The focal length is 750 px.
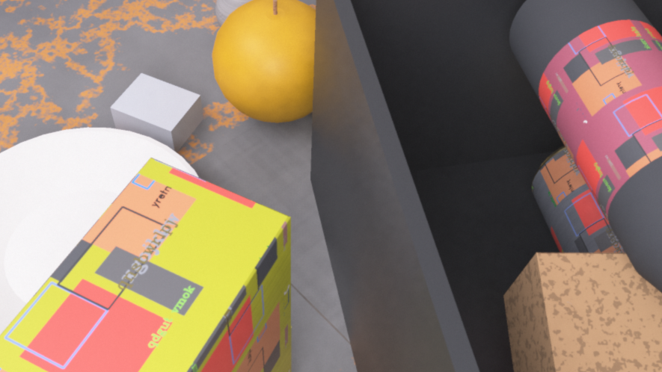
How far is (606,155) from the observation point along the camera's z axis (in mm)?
302

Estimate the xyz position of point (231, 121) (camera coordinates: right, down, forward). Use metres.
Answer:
(-0.068, -0.044, 0.510)

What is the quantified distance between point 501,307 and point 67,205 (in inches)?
10.43

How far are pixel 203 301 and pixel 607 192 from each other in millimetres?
168

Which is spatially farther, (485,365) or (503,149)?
(503,149)

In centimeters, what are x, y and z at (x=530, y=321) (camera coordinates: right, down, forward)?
(8.6, 5.9, 32.4)

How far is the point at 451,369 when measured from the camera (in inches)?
8.82

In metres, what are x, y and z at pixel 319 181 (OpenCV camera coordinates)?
(-0.007, -0.003, 0.442)

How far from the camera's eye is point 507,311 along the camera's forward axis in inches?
14.08

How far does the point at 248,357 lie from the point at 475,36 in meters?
0.214

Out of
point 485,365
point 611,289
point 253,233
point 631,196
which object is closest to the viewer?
point 253,233

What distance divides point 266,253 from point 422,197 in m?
0.231

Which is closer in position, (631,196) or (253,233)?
(253,233)

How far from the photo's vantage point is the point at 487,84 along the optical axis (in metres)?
0.431

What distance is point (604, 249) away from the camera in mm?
386

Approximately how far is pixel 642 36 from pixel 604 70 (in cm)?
2.6

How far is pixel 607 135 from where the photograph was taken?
30.3cm

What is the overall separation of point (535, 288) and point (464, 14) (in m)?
0.149

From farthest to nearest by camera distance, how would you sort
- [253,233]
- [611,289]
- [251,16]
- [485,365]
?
[251,16], [485,365], [611,289], [253,233]

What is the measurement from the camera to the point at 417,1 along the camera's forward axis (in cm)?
37.1

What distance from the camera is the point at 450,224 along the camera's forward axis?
458mm

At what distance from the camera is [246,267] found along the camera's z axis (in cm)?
24.8

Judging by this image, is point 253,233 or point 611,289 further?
point 611,289
